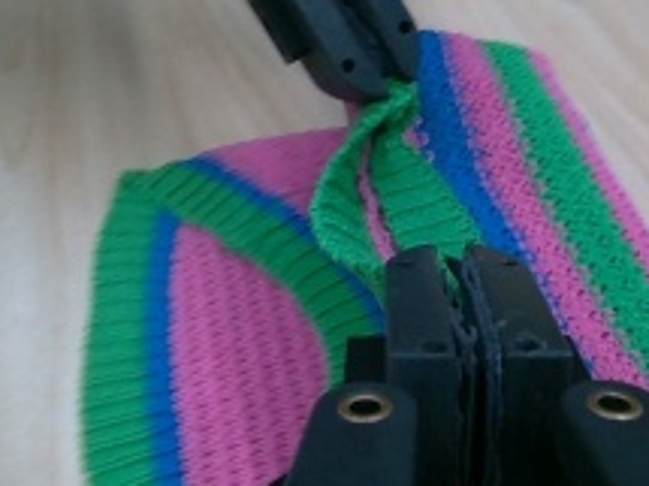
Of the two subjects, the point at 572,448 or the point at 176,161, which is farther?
the point at 176,161

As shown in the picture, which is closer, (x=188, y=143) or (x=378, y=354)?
(x=378, y=354)

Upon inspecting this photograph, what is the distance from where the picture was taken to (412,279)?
9.5cm

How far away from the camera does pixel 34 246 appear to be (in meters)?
0.210

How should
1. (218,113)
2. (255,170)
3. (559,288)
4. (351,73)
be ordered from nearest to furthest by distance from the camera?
(351,73), (559,288), (255,170), (218,113)

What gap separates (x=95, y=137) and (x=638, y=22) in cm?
22.8

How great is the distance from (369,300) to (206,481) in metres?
0.063

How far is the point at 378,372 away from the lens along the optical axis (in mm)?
84

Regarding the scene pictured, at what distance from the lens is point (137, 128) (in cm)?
23.8

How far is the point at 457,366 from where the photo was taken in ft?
0.250

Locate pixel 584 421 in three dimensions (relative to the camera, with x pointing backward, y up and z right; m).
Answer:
(-0.064, -0.018, 0.026)

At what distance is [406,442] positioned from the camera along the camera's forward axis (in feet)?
0.206

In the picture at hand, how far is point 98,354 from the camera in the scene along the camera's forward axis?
0.188 meters

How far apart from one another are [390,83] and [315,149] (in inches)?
2.80

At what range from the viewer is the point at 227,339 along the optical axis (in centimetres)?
18.7

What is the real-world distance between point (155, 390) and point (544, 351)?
0.428 feet

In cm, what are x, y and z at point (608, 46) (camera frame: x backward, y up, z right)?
(-26.5, 8.3, 11.9)

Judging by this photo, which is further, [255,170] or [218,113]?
[218,113]

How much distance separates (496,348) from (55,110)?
21.2cm

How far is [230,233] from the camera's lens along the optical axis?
0.676 ft

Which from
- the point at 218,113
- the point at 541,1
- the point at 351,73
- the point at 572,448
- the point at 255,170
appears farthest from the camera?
the point at 541,1

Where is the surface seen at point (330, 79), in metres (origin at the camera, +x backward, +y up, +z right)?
(-0.158, 0.039, 0.002)
